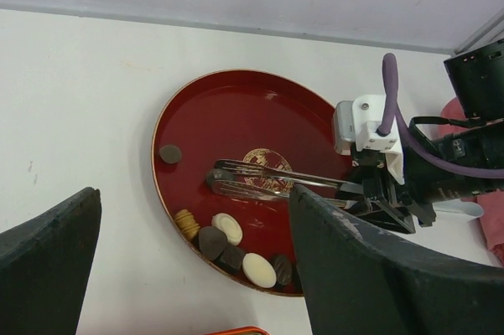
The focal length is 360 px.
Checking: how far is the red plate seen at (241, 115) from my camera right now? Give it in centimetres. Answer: 49.0
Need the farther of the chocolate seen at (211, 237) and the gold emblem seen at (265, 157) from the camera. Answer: gold emblem
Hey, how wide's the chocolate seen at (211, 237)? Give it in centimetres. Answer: 3.0
